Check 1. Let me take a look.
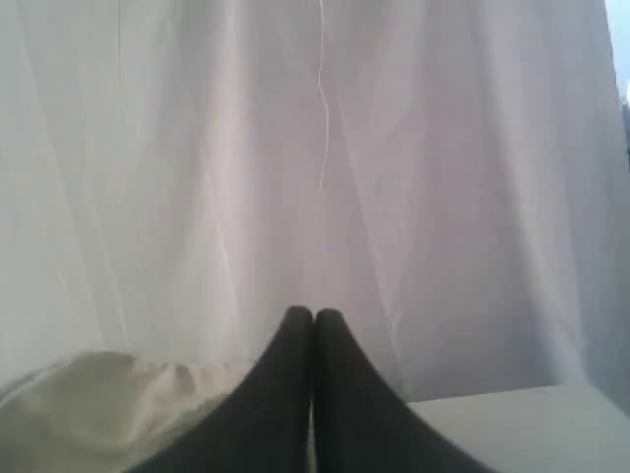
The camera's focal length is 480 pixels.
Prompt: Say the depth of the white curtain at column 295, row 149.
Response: 740 mm.

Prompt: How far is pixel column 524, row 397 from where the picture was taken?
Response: 673 mm.

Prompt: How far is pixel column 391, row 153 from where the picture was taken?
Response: 719 mm.

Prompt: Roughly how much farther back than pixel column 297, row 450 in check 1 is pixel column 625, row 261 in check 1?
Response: 590 mm.

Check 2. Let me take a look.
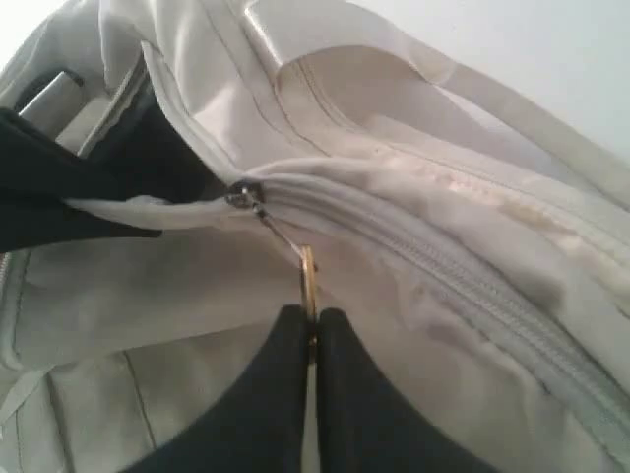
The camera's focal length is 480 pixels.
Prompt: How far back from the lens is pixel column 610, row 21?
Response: 304 mm.

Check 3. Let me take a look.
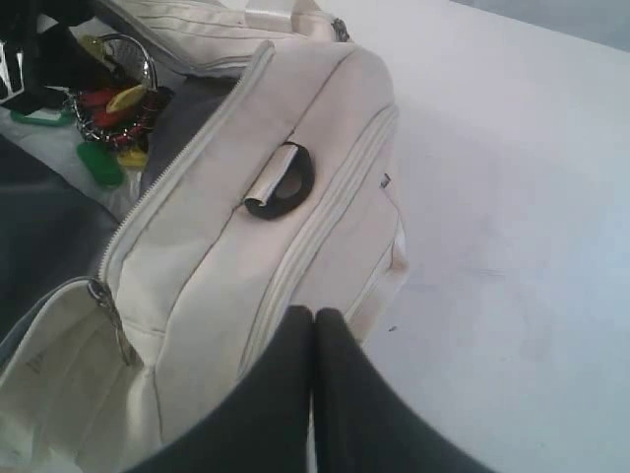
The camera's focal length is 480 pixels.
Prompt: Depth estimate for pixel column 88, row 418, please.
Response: 274 mm.

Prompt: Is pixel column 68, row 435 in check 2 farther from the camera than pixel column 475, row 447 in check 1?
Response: No.

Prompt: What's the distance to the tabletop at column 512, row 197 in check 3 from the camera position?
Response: 493 mm.

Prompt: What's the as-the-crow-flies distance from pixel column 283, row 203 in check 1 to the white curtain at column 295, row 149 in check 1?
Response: 85 mm.

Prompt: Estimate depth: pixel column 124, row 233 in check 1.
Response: 788 mm.

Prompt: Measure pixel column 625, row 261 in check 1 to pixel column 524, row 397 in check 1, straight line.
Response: 227 mm.

